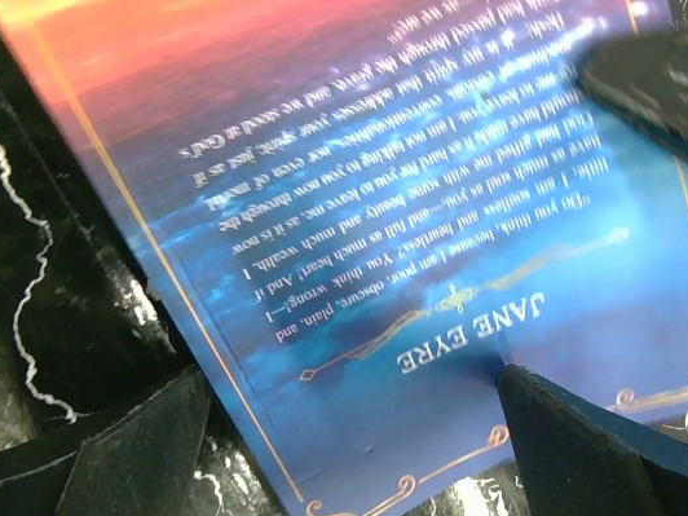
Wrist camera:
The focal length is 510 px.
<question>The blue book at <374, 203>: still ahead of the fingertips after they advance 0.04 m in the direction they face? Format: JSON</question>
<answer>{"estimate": false}</answer>
